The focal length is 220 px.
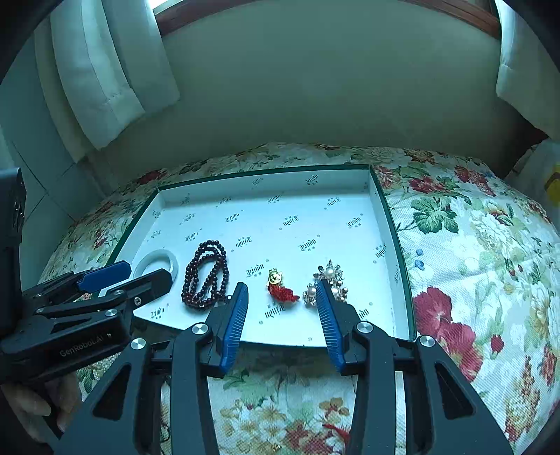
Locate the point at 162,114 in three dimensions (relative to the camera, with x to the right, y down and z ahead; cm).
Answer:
(-30.7, -30.6, 42.4)

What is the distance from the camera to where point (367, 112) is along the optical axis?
38.9 centimetres

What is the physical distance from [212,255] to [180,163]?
38.8 centimetres

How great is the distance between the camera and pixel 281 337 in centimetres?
16.1

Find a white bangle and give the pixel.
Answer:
(156, 263)

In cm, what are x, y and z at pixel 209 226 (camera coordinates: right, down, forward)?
(-9.5, -1.0, 26.8)

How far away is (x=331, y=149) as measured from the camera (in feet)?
1.241

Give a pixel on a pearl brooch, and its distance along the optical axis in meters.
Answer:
(330,273), 0.174 meters

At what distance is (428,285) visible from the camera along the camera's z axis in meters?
0.164

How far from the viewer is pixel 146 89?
298 mm

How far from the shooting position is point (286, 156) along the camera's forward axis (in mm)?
364

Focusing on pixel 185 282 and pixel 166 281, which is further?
pixel 185 282

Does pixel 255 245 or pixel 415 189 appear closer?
pixel 255 245

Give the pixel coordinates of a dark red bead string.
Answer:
(207, 277)

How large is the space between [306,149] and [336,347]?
1.216 ft

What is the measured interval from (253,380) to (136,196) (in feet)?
1.585

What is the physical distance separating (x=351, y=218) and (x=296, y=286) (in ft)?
0.333

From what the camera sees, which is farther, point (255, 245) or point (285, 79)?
point (285, 79)

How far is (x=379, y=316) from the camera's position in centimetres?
15.6

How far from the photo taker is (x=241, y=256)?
226 mm
